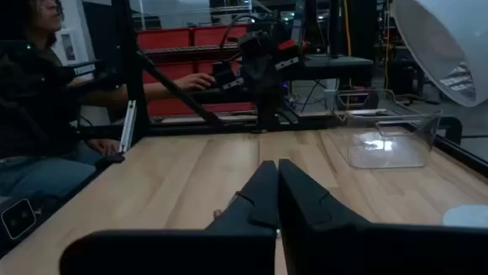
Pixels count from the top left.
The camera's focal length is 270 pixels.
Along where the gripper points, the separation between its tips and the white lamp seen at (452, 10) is 14 centimeters.
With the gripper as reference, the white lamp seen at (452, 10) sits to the right.
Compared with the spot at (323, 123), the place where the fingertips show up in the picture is lower.
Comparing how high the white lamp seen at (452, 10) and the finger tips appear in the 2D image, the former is higher.
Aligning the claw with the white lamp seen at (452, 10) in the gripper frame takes 16 centimeters right and 7 centimeters up.
